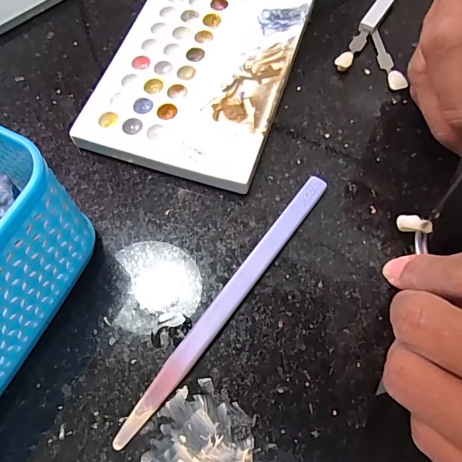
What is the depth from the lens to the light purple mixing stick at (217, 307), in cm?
16.9
